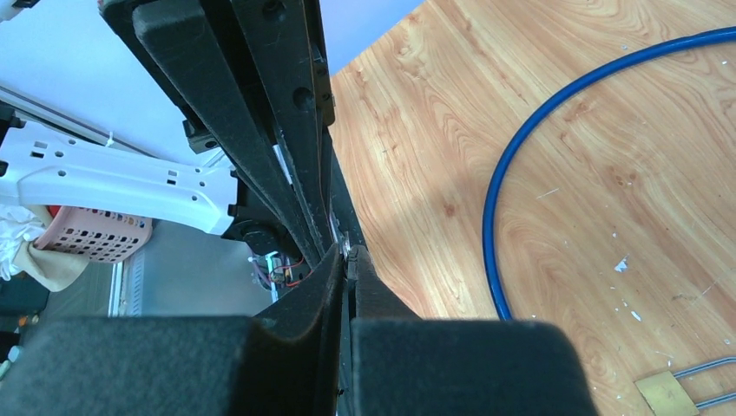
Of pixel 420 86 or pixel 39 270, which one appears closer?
pixel 420 86

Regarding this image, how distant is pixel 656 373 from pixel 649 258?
91mm

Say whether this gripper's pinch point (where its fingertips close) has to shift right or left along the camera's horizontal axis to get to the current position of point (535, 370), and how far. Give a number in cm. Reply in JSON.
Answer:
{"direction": "right", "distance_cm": 2.0}

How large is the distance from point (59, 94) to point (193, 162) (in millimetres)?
244

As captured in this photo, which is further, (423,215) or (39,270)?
(39,270)

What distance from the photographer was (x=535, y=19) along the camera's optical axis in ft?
1.510

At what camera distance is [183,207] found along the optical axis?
384 millimetres

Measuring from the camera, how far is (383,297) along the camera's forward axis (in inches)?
3.63

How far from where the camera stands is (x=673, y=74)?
353mm

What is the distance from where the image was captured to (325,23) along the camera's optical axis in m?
0.609

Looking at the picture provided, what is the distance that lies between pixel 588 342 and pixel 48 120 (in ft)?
2.581

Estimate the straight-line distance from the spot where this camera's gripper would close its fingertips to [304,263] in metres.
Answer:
0.387

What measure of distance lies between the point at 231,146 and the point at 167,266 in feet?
2.268

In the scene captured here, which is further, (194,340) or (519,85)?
(519,85)

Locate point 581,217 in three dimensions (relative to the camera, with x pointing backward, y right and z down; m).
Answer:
(-0.354, 0.206, 0.011)

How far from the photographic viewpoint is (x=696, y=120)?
0.330 m

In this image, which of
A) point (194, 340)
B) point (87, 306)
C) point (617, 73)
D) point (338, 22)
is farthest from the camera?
point (87, 306)

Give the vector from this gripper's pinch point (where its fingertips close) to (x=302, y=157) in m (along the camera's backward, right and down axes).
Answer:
(-0.002, -0.019, -0.039)

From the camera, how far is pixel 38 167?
31.6cm

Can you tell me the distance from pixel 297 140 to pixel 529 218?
0.306 m

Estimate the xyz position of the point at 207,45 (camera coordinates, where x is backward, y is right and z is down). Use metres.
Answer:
(-0.119, -0.050, -0.051)

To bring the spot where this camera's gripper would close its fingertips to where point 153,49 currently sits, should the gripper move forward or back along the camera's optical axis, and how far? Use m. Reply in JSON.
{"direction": "back", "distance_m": 0.034}

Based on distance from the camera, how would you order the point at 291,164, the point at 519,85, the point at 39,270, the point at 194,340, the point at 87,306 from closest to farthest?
1. the point at 194,340
2. the point at 291,164
3. the point at 519,85
4. the point at 39,270
5. the point at 87,306

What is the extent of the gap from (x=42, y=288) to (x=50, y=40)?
3.723 meters

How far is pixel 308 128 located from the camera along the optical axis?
0.148 meters

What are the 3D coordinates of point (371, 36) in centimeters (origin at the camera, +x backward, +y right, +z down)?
(-64.2, 1.1, -29.2)

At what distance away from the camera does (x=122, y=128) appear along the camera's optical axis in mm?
658
